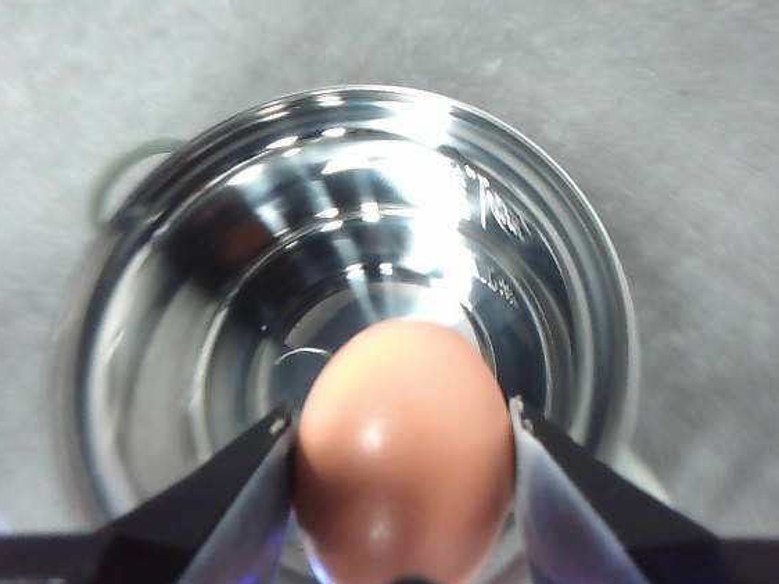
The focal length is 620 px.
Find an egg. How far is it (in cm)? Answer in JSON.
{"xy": [406, 451], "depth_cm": 10.4}
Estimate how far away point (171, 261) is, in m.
0.295
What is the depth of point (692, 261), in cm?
37.7
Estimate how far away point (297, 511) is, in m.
0.116
